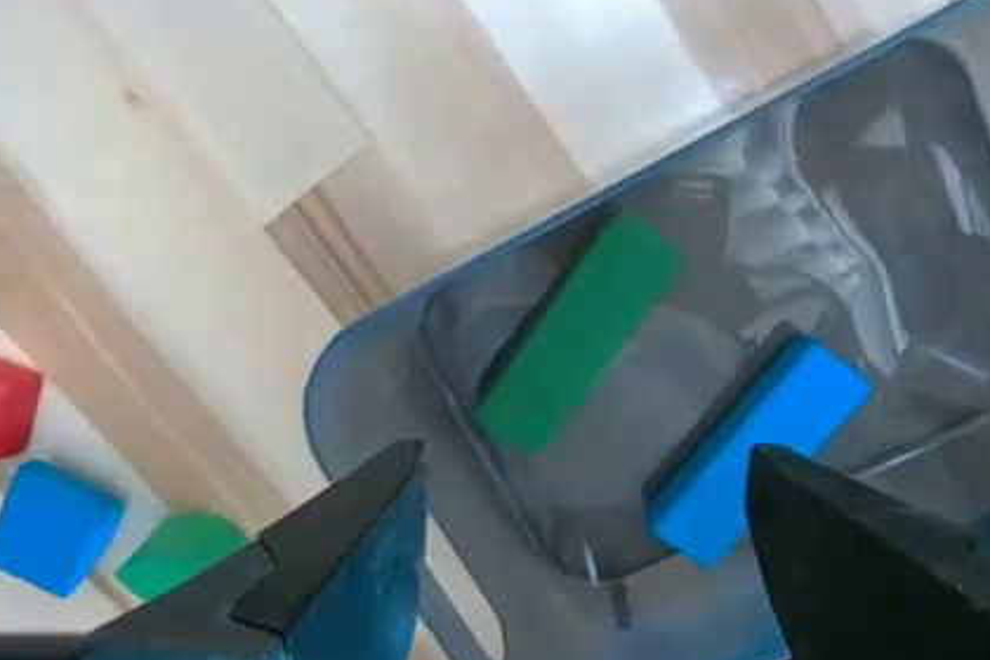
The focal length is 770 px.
Question: If a cloth is pulled across the picture starting from the right edge, which gets covered first: the blue block at (804, 397) or the green block at (611, 288)?
Answer: The blue block.

Question: If I poke the left side of the green block at (611, 288), as seen in the image, does it move closer to the blue block at (804, 397)?
Answer: Yes.

